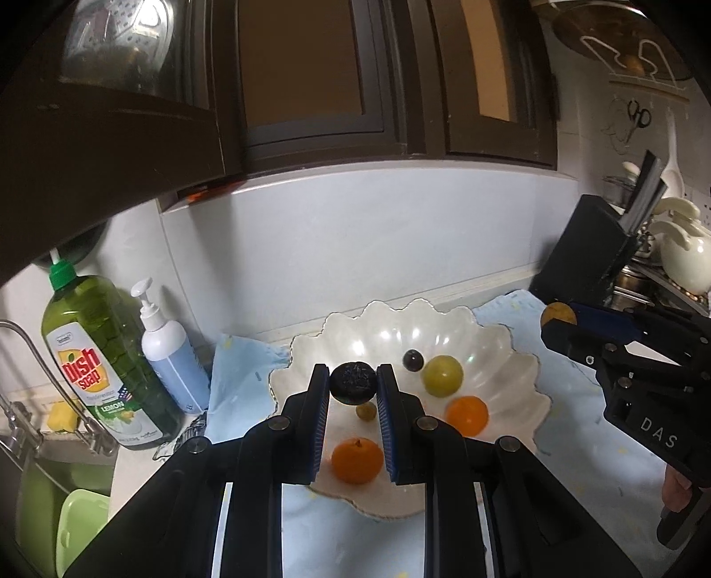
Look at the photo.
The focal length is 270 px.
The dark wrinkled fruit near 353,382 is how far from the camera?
11.9 centimetres

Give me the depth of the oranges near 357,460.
20.9 centimetres

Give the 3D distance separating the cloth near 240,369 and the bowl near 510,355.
34.0 centimetres

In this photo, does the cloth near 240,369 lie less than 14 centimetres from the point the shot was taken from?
No

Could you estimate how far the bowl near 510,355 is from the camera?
27.8 centimetres

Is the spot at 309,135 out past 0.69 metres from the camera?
No

